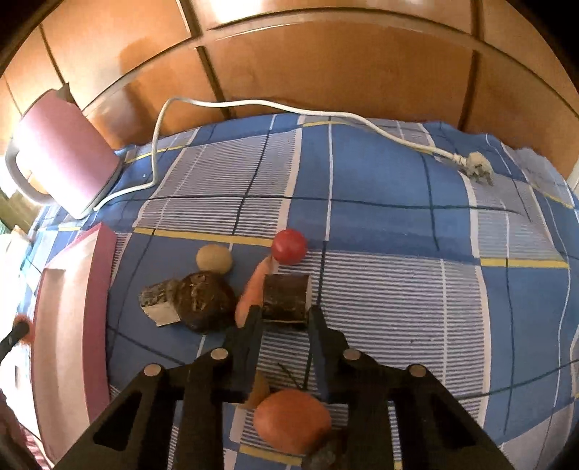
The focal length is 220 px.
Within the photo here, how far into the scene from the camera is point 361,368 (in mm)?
67

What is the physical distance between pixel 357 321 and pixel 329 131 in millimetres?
195

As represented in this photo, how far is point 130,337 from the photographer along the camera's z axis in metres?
0.15

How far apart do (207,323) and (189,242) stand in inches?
3.45

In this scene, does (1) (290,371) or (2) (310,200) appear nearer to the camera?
(1) (290,371)

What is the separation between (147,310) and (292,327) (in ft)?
0.34

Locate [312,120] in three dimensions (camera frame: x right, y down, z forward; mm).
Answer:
(34, -158, 232)

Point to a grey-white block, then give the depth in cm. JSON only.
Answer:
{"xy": [159, 304], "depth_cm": 13.2}

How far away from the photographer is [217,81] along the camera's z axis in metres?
0.26

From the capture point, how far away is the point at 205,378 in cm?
6.2

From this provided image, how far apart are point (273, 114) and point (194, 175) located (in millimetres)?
144

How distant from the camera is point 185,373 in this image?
0.07 metres

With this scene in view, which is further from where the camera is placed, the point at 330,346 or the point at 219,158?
the point at 219,158

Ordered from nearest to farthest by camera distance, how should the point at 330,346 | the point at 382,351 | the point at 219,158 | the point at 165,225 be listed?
1. the point at 330,346
2. the point at 382,351
3. the point at 165,225
4. the point at 219,158

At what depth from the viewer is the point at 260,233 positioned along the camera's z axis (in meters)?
0.18

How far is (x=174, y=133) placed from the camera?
0.35 meters

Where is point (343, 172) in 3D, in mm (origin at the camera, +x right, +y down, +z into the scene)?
(56, -76, 199)

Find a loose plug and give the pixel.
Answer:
(480, 167)

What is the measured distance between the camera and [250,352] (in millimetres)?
81
